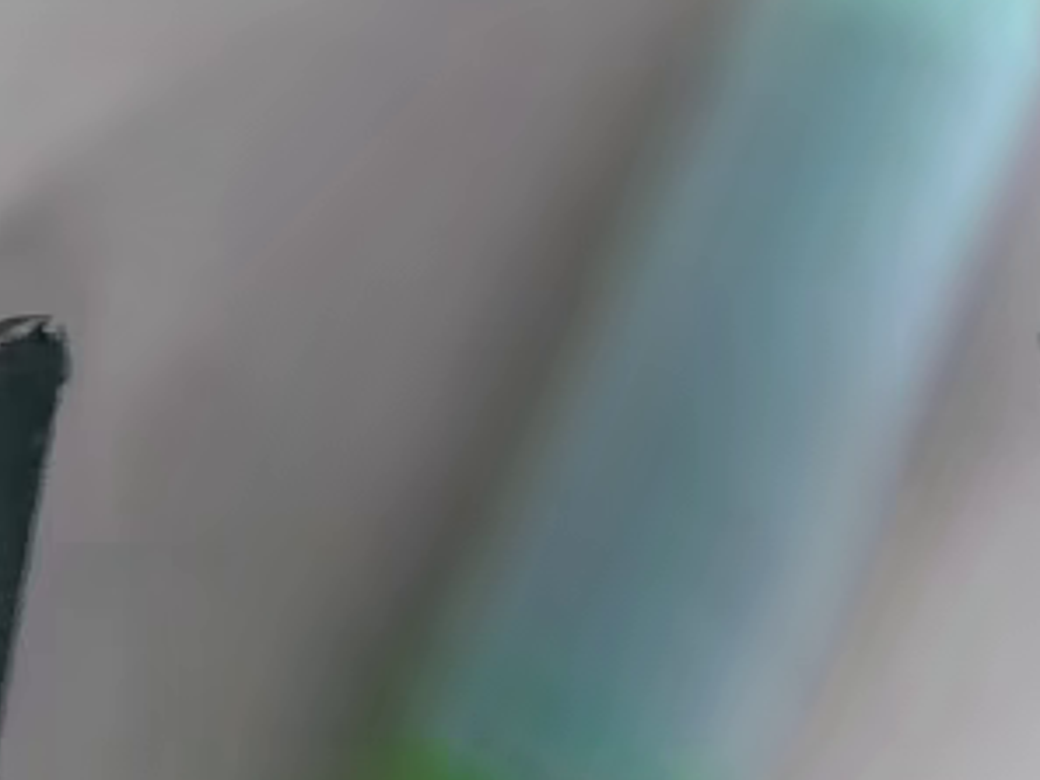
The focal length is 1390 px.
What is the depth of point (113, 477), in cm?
10.3
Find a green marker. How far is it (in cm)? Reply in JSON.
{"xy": [887, 5], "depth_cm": 11.8}
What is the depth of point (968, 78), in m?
0.118
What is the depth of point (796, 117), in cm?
11.5
